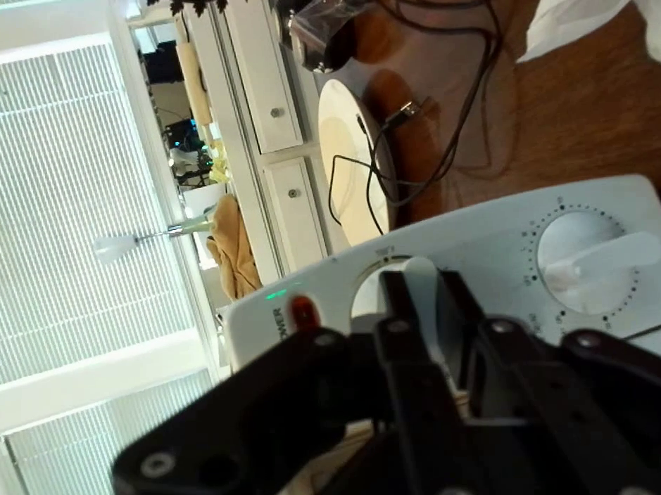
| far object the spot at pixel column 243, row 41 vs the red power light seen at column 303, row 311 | spot at pixel column 243, row 41 |
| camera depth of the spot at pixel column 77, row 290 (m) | 1.93 |
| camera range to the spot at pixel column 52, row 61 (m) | 1.86 |
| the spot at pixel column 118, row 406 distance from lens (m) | 2.00 |
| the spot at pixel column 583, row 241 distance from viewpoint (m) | 0.19 |
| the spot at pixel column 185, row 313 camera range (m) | 2.03 |
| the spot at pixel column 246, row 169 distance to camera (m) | 1.68 |
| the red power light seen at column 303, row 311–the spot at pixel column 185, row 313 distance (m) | 1.96 |
